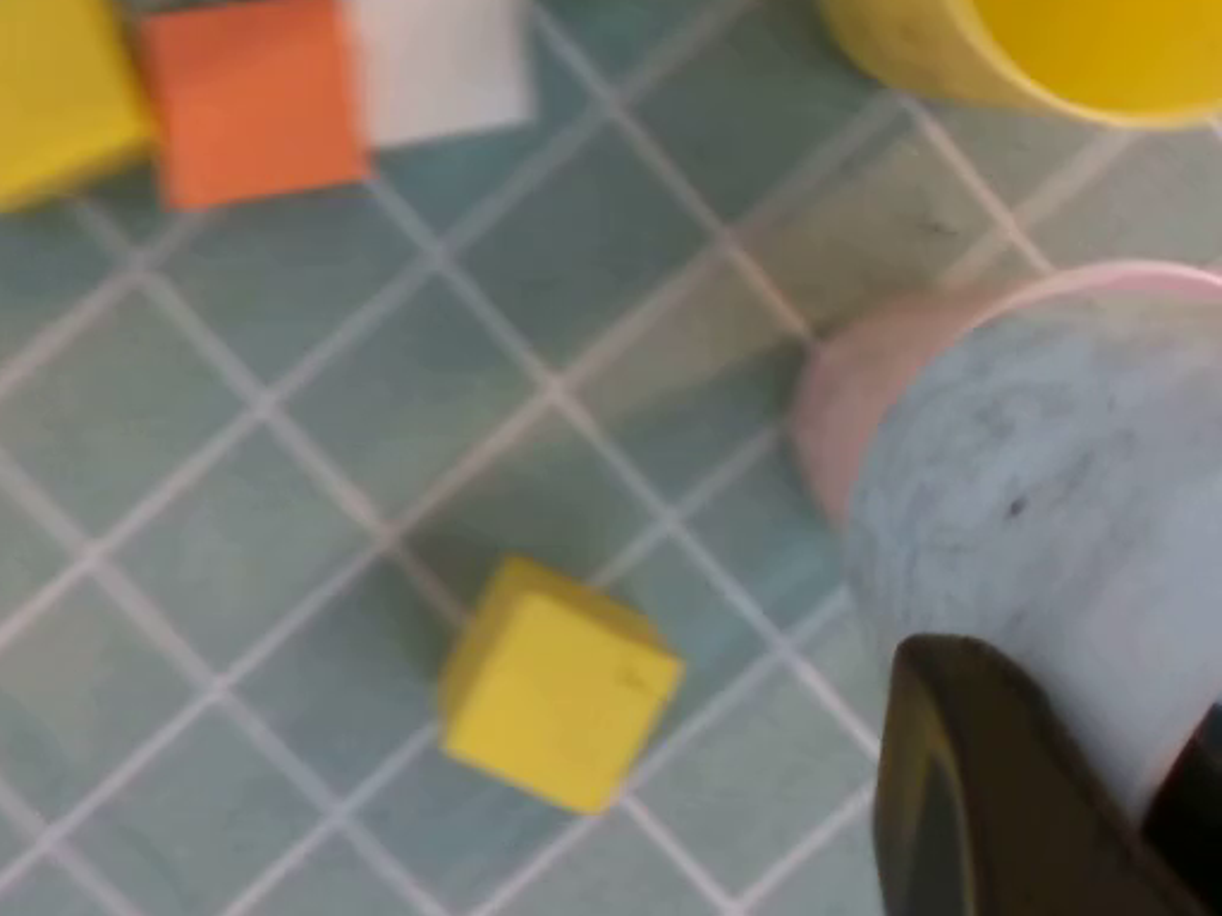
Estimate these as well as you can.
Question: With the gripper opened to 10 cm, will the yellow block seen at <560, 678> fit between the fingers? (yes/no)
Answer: yes

